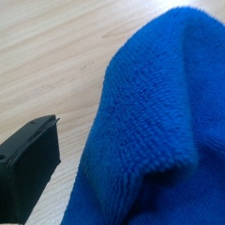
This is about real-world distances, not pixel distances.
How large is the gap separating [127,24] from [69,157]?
0.139 m

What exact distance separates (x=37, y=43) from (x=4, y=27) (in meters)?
0.058

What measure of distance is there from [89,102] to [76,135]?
0.029 m

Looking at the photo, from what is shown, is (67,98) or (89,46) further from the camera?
(89,46)

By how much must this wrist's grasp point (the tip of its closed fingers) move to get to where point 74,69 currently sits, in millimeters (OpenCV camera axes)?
(-49, -45, 71)

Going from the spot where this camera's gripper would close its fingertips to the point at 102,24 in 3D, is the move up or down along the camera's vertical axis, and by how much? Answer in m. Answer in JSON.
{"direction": "up", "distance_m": 0.096}

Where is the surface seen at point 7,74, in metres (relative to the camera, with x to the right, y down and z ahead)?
(-0.099, -0.036, 0.196)

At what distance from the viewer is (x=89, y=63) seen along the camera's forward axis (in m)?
0.184

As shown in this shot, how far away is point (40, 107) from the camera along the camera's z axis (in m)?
0.170

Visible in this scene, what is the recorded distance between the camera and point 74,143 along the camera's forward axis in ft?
0.489

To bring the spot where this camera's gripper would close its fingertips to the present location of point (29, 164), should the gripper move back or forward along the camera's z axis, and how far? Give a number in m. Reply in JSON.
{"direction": "back", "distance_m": 0.042}

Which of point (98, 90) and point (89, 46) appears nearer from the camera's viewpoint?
point (98, 90)

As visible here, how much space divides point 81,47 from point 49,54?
3.2 cm

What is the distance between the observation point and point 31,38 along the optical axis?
216 millimetres

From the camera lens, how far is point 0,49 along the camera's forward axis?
217 mm

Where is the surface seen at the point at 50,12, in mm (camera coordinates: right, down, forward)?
(-70, -113, 233)

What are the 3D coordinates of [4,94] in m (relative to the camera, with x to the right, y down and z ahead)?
(-0.096, -0.016, 0.185)

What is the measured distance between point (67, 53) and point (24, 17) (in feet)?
0.291

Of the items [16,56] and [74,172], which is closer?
[74,172]

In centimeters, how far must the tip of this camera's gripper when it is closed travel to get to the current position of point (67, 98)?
8.0

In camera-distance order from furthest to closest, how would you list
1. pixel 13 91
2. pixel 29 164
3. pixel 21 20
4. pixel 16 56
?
pixel 21 20 → pixel 16 56 → pixel 13 91 → pixel 29 164

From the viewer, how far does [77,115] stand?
0.524 feet

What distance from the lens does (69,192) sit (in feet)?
0.435

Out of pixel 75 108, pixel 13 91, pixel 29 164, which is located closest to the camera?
pixel 29 164

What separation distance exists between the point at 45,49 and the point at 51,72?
0.033 metres

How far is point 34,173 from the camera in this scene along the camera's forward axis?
0.073 meters

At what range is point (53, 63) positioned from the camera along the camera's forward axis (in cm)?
19.3
